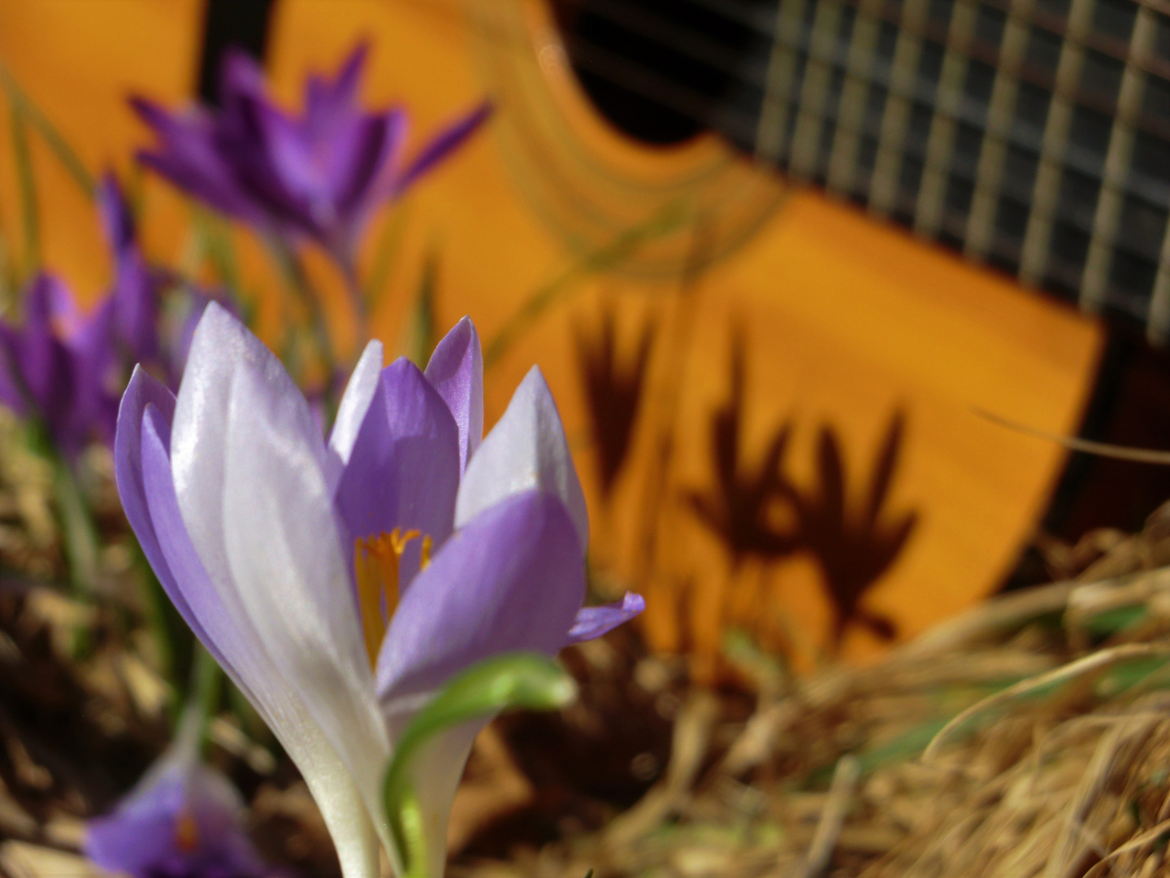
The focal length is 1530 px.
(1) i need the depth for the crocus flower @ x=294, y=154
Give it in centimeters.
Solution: 21.3 cm
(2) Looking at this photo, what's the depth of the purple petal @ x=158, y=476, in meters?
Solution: 0.120 m
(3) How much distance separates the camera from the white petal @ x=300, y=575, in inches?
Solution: 4.6 in
